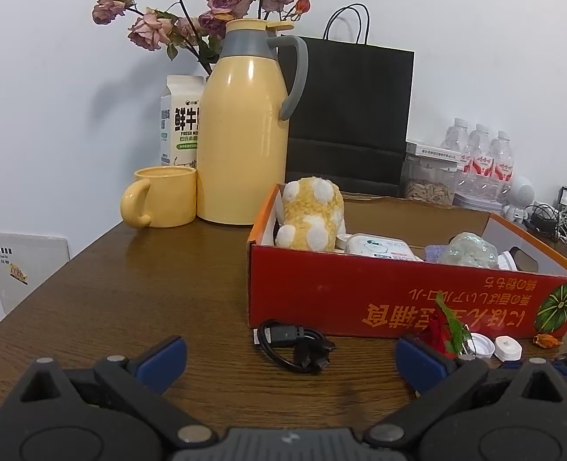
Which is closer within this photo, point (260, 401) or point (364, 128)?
point (260, 401)

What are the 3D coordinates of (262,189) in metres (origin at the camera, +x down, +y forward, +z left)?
(-0.059, 0.471, 0.031)

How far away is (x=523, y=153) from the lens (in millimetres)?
671

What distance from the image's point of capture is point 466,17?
1.882 ft

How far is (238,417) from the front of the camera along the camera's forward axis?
16.4cm

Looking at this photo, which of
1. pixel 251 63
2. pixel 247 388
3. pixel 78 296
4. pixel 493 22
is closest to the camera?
pixel 247 388

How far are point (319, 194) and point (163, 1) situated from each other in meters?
0.658

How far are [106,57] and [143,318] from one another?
2.308 ft

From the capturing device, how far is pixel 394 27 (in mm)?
601

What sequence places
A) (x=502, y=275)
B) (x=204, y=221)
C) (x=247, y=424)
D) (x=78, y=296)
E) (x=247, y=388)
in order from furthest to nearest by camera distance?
(x=204, y=221) > (x=78, y=296) > (x=502, y=275) > (x=247, y=388) > (x=247, y=424)

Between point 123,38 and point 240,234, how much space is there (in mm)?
596

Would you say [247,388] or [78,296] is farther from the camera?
[78,296]

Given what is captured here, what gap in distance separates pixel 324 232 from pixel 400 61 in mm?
431

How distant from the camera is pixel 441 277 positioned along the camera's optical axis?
217 mm

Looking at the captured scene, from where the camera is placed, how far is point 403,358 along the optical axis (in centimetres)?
12.2

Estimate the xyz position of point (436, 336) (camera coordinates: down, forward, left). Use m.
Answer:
(0.066, 0.184, -0.096)

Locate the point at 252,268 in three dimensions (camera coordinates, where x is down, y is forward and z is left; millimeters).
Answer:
(26, 226, 22)

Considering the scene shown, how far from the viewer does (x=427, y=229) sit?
441mm

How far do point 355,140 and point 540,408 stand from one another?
576 millimetres

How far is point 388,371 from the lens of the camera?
207 mm

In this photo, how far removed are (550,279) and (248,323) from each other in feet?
0.862

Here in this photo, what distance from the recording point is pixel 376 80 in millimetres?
545

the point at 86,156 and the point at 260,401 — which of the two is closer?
the point at 260,401
